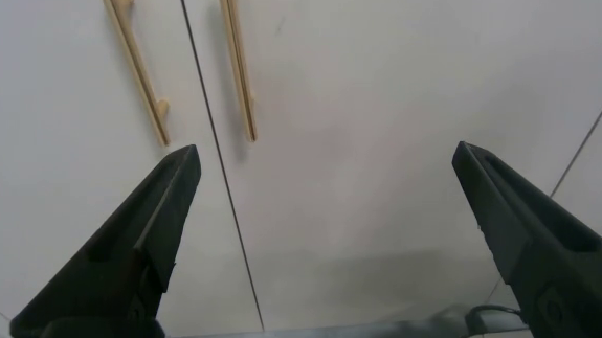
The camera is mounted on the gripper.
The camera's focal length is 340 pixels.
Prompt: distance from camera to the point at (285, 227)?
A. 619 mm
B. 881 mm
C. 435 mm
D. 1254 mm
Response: C

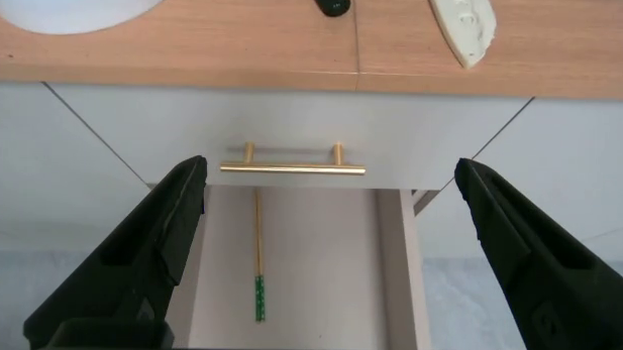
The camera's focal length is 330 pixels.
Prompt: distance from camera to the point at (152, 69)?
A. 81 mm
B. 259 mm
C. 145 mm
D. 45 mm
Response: B

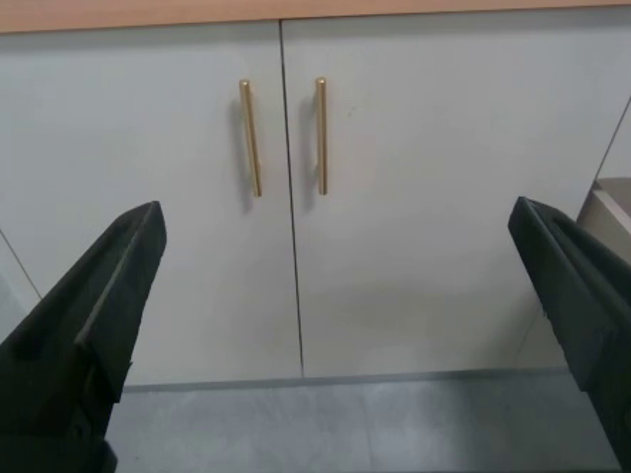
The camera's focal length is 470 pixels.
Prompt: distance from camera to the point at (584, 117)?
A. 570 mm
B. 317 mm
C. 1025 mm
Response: A

